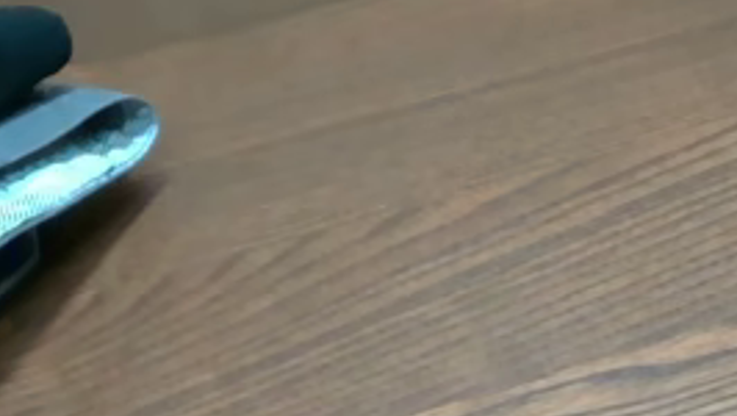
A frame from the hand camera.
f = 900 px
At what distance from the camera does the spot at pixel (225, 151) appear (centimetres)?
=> 48.2 centimetres
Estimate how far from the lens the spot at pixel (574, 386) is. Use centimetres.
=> 31.5 centimetres
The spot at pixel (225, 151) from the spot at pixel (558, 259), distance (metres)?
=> 0.198 metres
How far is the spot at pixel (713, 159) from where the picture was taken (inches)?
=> 16.0 inches
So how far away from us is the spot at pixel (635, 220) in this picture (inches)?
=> 15.0 inches
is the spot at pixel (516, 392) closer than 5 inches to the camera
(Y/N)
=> N
